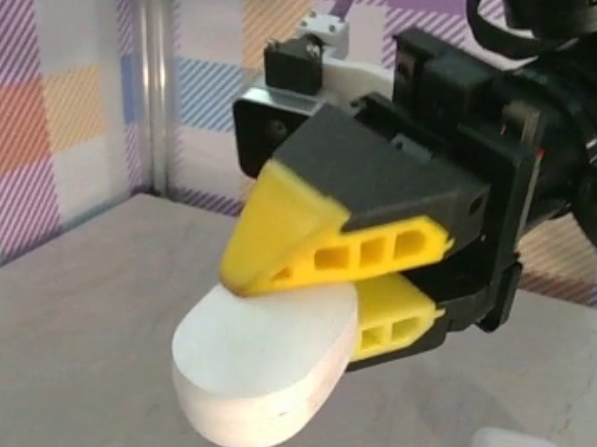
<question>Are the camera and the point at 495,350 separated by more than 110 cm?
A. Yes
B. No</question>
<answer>B. No</answer>
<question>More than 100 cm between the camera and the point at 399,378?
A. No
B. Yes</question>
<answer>A. No</answer>
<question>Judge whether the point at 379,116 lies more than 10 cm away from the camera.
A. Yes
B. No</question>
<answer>A. Yes</answer>
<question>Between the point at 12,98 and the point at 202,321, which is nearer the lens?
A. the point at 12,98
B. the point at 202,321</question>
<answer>B. the point at 202,321</answer>
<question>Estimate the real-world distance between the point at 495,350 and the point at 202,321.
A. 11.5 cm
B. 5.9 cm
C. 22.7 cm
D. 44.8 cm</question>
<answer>D. 44.8 cm</answer>
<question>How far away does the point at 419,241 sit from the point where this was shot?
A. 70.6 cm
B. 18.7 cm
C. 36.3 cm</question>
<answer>B. 18.7 cm</answer>
